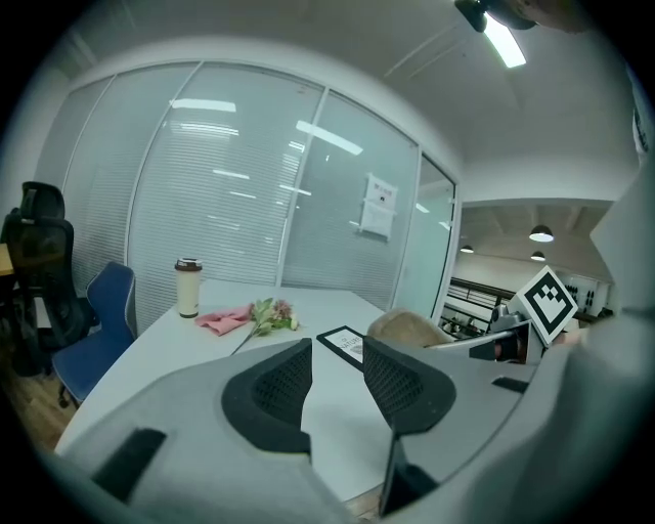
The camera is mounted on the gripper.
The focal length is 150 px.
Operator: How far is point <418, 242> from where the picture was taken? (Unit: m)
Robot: 1.505
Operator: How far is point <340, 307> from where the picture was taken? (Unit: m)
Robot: 0.801
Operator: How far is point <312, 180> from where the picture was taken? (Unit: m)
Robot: 0.968
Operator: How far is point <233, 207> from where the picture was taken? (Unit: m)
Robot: 0.798
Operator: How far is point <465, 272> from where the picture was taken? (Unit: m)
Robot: 2.583
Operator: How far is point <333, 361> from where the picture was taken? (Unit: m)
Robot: 0.381
